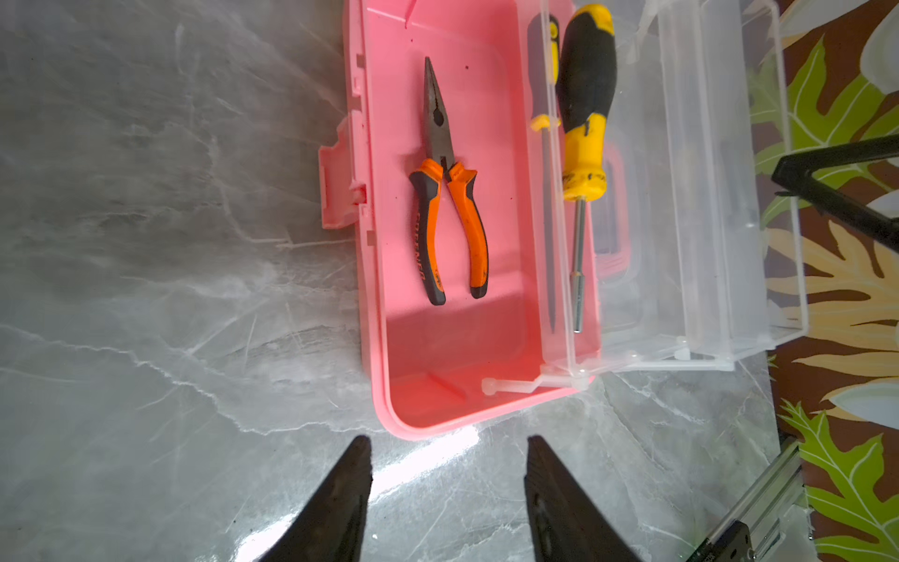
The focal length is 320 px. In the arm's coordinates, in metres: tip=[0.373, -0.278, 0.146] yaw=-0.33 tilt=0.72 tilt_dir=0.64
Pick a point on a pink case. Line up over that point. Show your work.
Pink case: at (454, 344)
Going straight down, the gripper lands at: (386, 406)
Gap right in the image ≈ 0.073 m
Gap up in the image ≈ 0.019 m
Image right, in the arm's axes = (cos(yaw), sin(yaw)) = (cos(-0.33), sin(-0.33)) = (0.946, -0.324)
Image up, in the arm's axes = (-sin(yaw), cos(yaw)) = (0.324, 0.946)
Move = gap right * image right + gap up * image up = 0.073 * (0.946, -0.324) + 0.019 * (0.324, 0.946) = (0.075, -0.006) m
New position = tip + move = (0.373, -0.278) + (0.075, -0.006) = (0.448, -0.284) m
Length of the move = sqrt(0.075^2 + (-0.006)^2) = 0.075 m
Lined up before moving (within 0.02 m)? 0.075 >= 0.02, so no
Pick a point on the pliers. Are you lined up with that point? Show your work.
Pliers: at (438, 166)
Going straight down, the gripper lands at: (386, 406)
Gap right in the image ≈ 0.048 m
Gap up in the image ≈ 0.137 m
Image right, in the arm's axes = (cos(yaw), sin(yaw)) = (cos(-0.33), sin(-0.33)) = (0.946, -0.324)
Image up, in the arm's axes = (-sin(yaw), cos(yaw)) = (0.324, 0.946)
Move = gap right * image right + gap up * image up = 0.048 * (0.946, -0.324) + 0.137 * (0.324, 0.946) = (0.090, 0.114) m
New position = tip + move = (0.373, -0.278) + (0.090, 0.114) = (0.463, -0.164) m
Length of the move = sqrt(0.090^2 + 0.114^2) = 0.145 m
Lined up (within 0.02 m)? 0.145 >= 0.02, so no
